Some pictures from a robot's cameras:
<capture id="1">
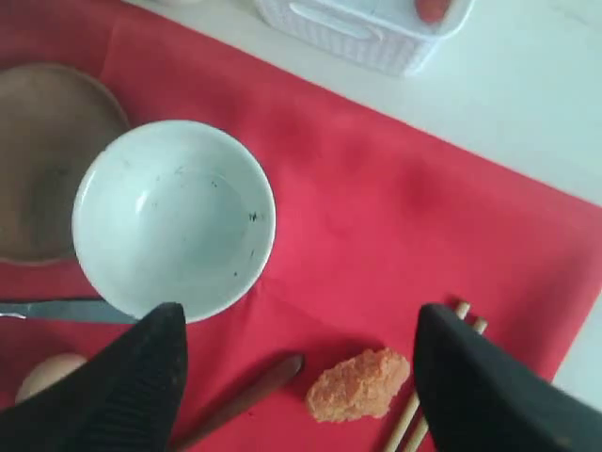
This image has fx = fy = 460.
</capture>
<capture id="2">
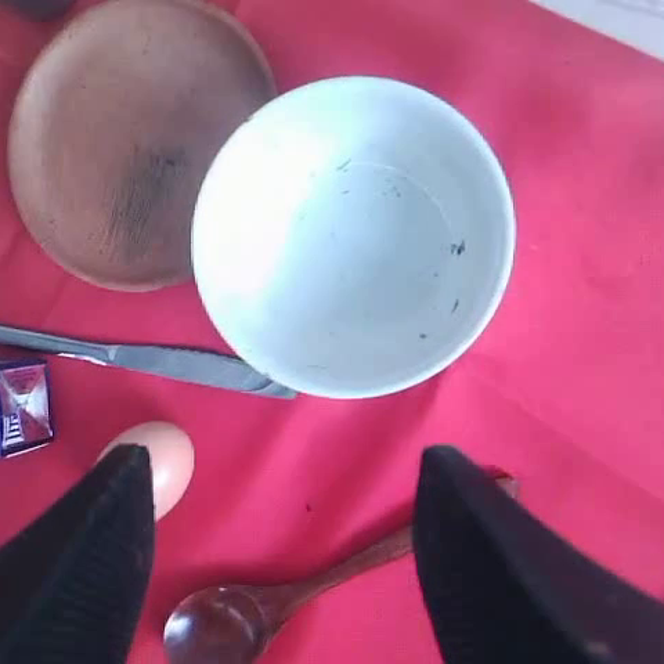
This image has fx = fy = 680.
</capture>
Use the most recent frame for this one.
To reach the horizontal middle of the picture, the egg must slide right.
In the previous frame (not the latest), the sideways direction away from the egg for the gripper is right.
